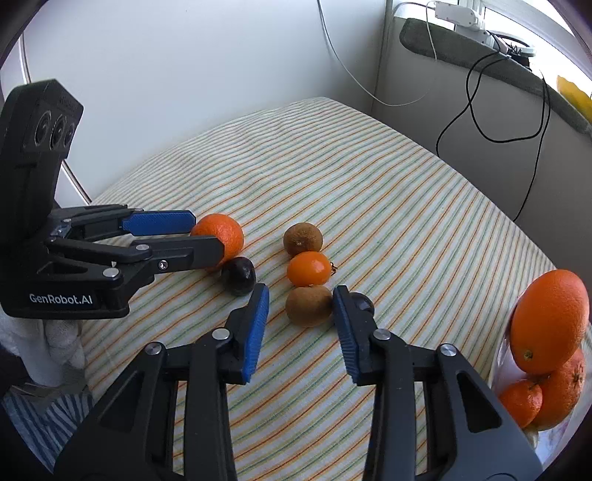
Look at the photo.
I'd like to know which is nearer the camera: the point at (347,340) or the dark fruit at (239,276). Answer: the point at (347,340)
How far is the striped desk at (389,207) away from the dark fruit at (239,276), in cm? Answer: 13.8 cm
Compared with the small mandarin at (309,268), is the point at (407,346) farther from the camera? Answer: no
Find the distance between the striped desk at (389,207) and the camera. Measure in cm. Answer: 19.0 cm
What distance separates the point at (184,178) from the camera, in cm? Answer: 21.6 cm
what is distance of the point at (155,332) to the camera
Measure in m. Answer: 0.123 m
